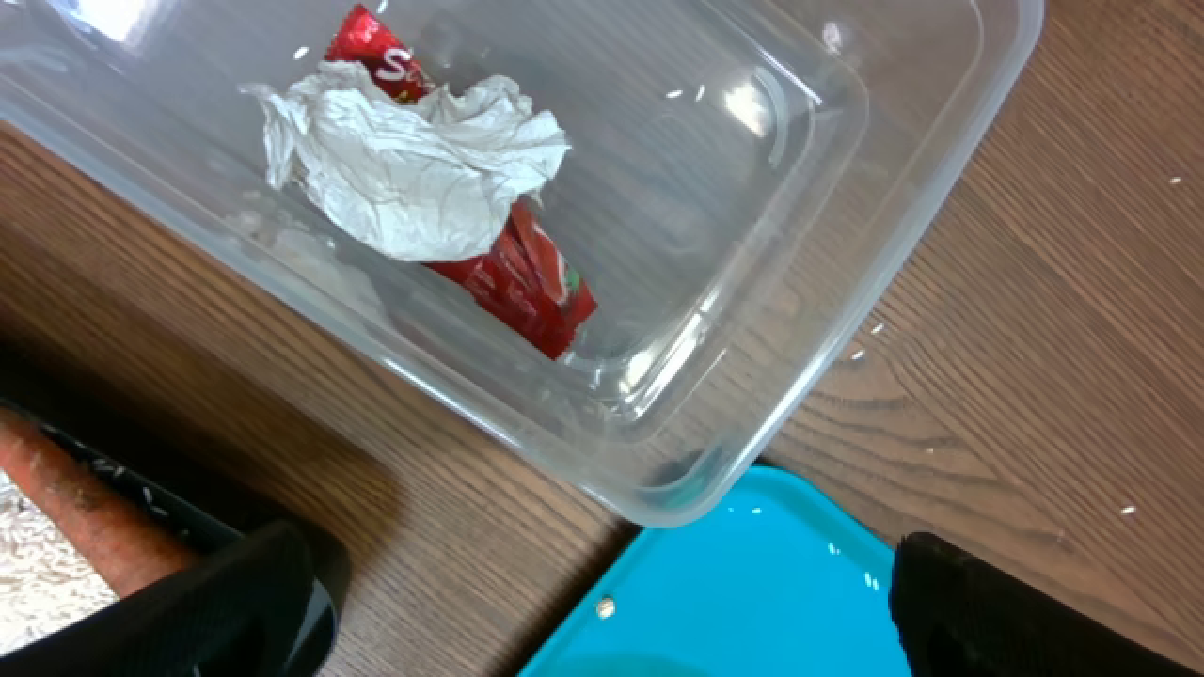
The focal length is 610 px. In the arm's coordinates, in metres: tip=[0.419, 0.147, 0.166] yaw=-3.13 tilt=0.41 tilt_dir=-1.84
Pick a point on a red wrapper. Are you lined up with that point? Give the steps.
Red wrapper: at (520, 281)
Spot straight below the gripper: (556, 394)
Gap right in the picture: about -0.015 m
Gap up in the picture: about 0.046 m
Picture right, in the arm's axes = (cos(yaw), sin(yaw)) = (cos(-3.13), sin(-3.13)) = (-1.000, -0.012)
Picture up, in the arm's axes = (-sin(yaw), cos(yaw)) = (0.012, -1.000)
Move = gap right * picture right + gap up * picture up = -0.015 * (-1.000, -0.012) + 0.046 * (0.012, -1.000) = (0.016, -0.046) m
Target = tip + move = (0.419, 0.147) + (0.016, -0.046) = (0.435, 0.101) m
Length of the move = sqrt(0.016^2 + (-0.046)^2) = 0.049 m
Lined up (within 0.02 m)? 0.049 >= 0.02, so no
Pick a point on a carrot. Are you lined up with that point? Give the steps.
Carrot: at (132, 551)
Spot straight below the gripper: (556, 394)
Gap right in the picture: about -0.159 m
Gap up in the picture: about -0.055 m
Picture right, in the arm's axes = (cos(yaw), sin(yaw)) = (cos(-3.13), sin(-3.13)) = (-1.000, -0.012)
Picture up, in the arm's axes = (-sin(yaw), cos(yaw)) = (0.012, -1.000)
Move = gap right * picture right + gap up * picture up = -0.159 * (-1.000, -0.012) + (-0.055) * (0.012, -1.000) = (0.158, 0.057) m
Target = tip + move = (0.419, 0.147) + (0.158, 0.057) = (0.577, 0.204) m
Length of the move = sqrt(0.158^2 + 0.057^2) = 0.168 m
Lined up (within 0.02 m)? 0.168 >= 0.02, so no
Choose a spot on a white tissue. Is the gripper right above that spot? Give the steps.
White tissue: at (416, 172)
Spot straight below the gripper: (556, 394)
Gap right in the picture: about -0.048 m
Gap up in the picture: about 0.081 m
Picture right, in the arm's axes = (cos(yaw), sin(yaw)) = (cos(-3.13), sin(-3.13)) = (-1.000, -0.012)
Picture up, in the arm's axes = (-sin(yaw), cos(yaw)) = (0.012, -1.000)
Move = gap right * picture right + gap up * picture up = -0.048 * (-1.000, -0.012) + 0.081 * (0.012, -1.000) = (0.049, -0.080) m
Target = tip + move = (0.419, 0.147) + (0.049, -0.080) = (0.468, 0.067) m
Length of the move = sqrt(0.049^2 + (-0.080)^2) = 0.094 m
Lined up (within 0.02 m)? 0.094 >= 0.02, so no
